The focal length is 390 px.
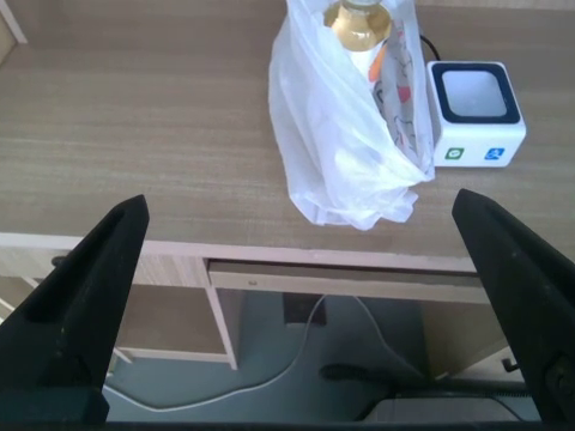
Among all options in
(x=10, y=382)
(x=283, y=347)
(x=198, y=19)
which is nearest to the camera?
(x=10, y=382)

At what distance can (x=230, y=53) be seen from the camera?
55.7cm

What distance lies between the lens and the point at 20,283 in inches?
21.81

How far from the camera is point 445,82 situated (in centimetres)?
44.7

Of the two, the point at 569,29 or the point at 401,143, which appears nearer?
the point at 401,143

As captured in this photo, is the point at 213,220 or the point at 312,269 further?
the point at 312,269

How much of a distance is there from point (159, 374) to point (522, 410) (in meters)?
0.837

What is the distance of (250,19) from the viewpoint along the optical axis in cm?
61.1

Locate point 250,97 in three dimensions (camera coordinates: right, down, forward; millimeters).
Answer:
(-49, -149, 505)

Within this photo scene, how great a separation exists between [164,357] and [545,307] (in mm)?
969

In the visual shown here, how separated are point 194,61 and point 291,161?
0.822ft

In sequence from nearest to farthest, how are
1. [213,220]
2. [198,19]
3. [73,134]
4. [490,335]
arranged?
[213,220] < [73,134] < [198,19] < [490,335]

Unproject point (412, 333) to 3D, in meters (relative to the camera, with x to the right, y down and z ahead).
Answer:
(0.314, 0.303, 1.034)

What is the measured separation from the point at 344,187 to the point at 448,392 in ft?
2.665

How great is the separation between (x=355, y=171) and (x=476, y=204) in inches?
8.34

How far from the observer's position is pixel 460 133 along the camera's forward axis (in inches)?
16.61

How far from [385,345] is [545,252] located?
98.6cm

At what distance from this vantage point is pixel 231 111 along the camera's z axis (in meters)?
0.488

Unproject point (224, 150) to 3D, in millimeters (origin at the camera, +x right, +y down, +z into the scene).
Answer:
(-74, -74, 450)

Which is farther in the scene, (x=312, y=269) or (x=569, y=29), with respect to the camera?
(x=569, y=29)

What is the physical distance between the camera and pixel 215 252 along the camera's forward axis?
15.16 inches

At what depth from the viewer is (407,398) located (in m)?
0.942

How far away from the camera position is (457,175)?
0.455 meters
